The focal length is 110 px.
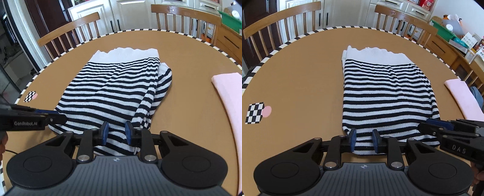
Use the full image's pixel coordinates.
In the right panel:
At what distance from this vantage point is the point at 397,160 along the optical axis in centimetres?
6.3

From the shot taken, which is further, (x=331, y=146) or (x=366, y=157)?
(x=366, y=157)

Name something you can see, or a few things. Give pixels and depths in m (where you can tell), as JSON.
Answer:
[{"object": "knitted sweater", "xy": [387, 96], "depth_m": 0.214}, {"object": "small checkered square", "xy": [254, 113]}, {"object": "round table", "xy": [302, 71], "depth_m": 0.232}]

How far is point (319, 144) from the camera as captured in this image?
0.083 metres

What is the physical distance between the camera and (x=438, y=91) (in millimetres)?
294

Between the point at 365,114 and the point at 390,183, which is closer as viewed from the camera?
the point at 390,183

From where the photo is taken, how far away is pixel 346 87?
0.688 feet

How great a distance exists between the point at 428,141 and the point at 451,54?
0.884m

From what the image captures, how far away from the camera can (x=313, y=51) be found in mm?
281

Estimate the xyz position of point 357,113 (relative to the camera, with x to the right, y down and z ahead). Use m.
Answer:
(-0.011, 0.014, 0.187)

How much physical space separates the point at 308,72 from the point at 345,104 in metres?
0.131

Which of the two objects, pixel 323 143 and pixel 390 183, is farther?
pixel 323 143

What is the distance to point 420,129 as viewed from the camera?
0.181 meters

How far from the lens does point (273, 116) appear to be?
0.527 feet

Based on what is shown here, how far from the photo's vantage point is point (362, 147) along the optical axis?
0.160 metres

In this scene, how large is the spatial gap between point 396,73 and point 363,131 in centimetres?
16.7

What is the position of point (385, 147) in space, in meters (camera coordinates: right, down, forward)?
(0.019, 0.038, 0.093)

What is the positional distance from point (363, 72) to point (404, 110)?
0.391 feet
